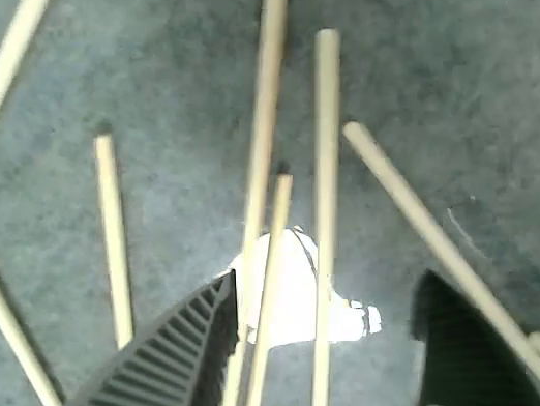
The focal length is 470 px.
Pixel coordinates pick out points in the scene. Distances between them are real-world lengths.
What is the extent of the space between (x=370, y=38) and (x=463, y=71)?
1.19 inches

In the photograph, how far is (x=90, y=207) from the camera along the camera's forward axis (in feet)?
0.529

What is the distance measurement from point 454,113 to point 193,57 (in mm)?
83

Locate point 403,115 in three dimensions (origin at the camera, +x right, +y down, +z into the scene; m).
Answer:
(0.042, -0.028, 0.147)

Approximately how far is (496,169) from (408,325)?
0.064m

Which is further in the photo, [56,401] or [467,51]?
[56,401]

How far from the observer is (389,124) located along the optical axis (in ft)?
0.486

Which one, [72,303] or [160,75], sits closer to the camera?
[160,75]

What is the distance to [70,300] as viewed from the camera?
0.572 ft

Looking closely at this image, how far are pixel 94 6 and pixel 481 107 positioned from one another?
0.397 feet

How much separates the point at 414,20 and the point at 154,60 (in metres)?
0.079

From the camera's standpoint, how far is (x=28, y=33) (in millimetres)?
141

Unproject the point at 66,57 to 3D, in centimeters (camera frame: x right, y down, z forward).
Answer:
(-6.2, -4.5, 14.5)

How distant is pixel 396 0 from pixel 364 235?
74 millimetres

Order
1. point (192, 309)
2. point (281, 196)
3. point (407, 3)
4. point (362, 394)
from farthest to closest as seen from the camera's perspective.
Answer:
point (362, 394)
point (281, 196)
point (407, 3)
point (192, 309)

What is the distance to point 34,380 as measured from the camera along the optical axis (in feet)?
0.596

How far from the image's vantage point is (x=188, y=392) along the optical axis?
0.085 meters

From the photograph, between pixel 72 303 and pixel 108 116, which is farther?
pixel 72 303

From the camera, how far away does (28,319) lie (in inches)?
6.99

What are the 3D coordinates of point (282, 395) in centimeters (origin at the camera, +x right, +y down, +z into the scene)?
(0.5, 7.6, 18.5)

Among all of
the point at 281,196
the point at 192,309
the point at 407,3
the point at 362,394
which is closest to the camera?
the point at 192,309

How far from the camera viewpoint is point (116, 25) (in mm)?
141

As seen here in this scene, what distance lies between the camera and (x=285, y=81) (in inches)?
5.70
